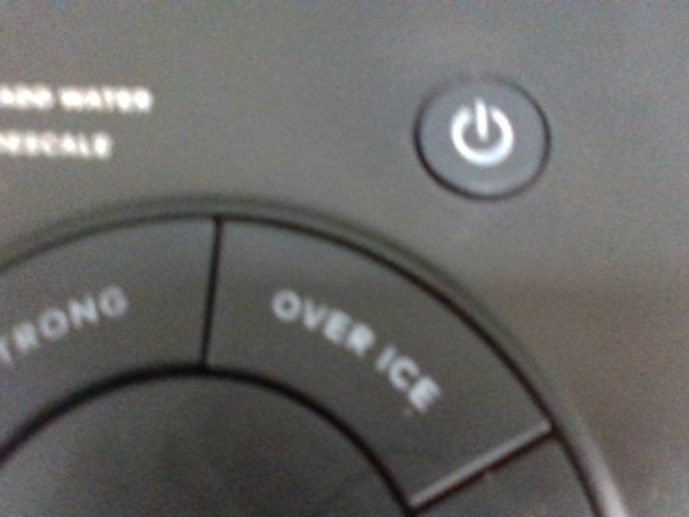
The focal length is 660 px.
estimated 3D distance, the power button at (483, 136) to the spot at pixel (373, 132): 1.0 centimetres.
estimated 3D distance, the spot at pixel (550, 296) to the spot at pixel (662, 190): 1.5 centimetres.
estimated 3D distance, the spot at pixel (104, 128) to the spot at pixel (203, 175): 1.1 centimetres.
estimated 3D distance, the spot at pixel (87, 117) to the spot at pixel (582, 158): 4.6 centimetres.
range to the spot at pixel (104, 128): 6.2 centimetres.
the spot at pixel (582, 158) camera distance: 6.1 centimetres.
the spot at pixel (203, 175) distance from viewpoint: 6.1 centimetres.
